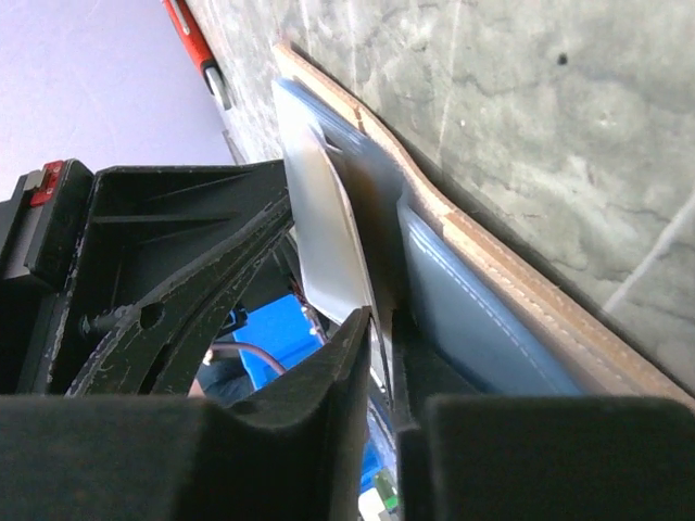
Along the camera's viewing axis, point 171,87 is 654 mm out.
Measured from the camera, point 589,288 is 60 mm away.
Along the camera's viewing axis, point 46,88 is 603 mm out.
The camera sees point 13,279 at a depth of 153 mm.
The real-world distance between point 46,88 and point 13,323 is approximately 565 mm.
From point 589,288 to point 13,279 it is 162 mm.
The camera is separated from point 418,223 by 92 mm.
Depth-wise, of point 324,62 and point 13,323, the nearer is point 324,62.
